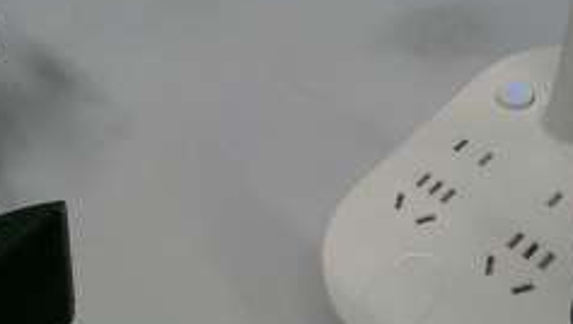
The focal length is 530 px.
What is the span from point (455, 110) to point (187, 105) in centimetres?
16.9

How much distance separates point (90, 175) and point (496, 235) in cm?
23.3

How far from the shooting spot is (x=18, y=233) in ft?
0.254

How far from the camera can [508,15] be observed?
314 mm

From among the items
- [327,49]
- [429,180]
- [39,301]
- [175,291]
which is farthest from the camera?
[327,49]

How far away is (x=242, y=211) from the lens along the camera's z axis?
0.275m

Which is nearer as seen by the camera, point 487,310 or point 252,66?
point 487,310

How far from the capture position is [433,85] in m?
0.295

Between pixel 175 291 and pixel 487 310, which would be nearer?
pixel 487 310

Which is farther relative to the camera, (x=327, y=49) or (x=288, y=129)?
(x=327, y=49)

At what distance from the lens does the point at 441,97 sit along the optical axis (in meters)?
0.288

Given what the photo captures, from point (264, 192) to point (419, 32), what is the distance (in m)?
0.139

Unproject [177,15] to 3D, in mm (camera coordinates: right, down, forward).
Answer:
(-83, -111, 400)

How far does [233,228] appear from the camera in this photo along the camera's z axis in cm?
26.9

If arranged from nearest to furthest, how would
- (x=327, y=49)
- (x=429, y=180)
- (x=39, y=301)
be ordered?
(x=39, y=301) → (x=429, y=180) → (x=327, y=49)

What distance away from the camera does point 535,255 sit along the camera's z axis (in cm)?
19.4

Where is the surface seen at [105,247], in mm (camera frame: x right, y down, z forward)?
(-99, 47, 283)

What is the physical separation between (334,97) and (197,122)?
86 millimetres

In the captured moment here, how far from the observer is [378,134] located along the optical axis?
0.931 ft

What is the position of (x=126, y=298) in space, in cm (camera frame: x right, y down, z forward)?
(-8.0, 6.9, 26.0)

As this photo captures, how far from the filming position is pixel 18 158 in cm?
34.5

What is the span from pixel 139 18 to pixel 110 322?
0.251 metres

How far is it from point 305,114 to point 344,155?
0.130 feet
